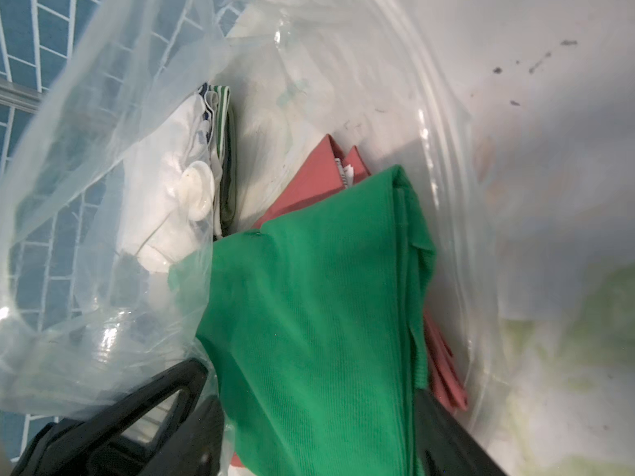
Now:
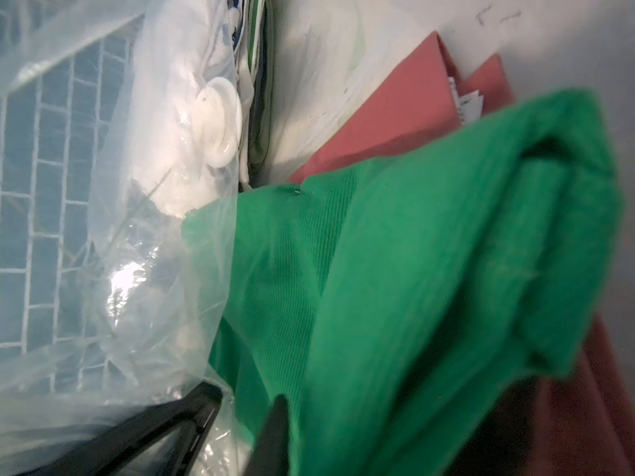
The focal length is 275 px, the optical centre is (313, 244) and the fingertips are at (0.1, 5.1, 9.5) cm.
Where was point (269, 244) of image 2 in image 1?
[238, 268]
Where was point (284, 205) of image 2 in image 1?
[250, 242]
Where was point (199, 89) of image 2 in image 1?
[182, 171]
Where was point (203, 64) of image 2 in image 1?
[185, 157]
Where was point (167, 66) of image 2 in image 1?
[158, 160]
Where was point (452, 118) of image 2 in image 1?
[339, 181]
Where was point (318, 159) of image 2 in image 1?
[272, 210]
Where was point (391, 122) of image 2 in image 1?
[308, 183]
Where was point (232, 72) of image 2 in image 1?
[206, 158]
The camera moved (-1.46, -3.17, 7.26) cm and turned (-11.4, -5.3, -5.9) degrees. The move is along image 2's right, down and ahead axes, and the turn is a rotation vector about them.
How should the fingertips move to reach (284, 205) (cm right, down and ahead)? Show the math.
Match in image 1: (250, 242)
Lens distortion: small, but non-square pixels can throw off triangulation
Depth: about 14.1 cm
Right of the camera: about -1.5 cm
Down from the camera: about -1.8 cm
Offset = (right, down, depth) - fingertips = (-1.5, -1.8, 14.1) - (0.1, 5.1, 9.5) = (-1.6, -6.9, 4.6) cm
Between the fingers? no
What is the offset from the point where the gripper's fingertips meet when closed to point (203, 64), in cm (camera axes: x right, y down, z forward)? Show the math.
Match in image 1: (185, 157)
Lens distortion: small, but non-square pixels can throw off triangulation
Depth: about 18.4 cm
Right of the camera: about -7.4 cm
Down from the camera: about -11.2 cm
Offset = (right, down, depth) - fingertips = (-7.4, -11.2, 18.4) - (0.1, 5.1, 9.5) = (-7.5, -16.3, 8.9) cm
Between the fingers? no
